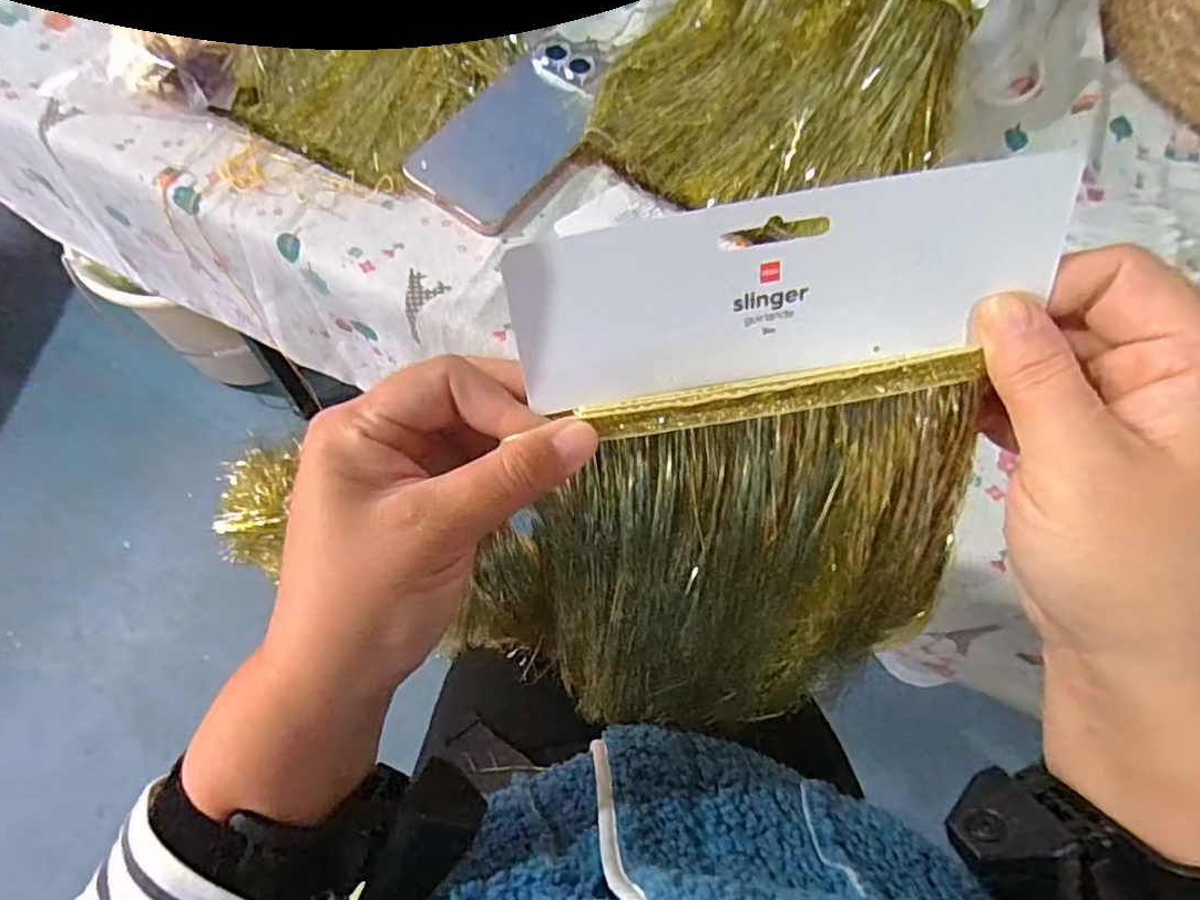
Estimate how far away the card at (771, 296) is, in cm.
20.4
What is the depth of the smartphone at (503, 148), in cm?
41.6
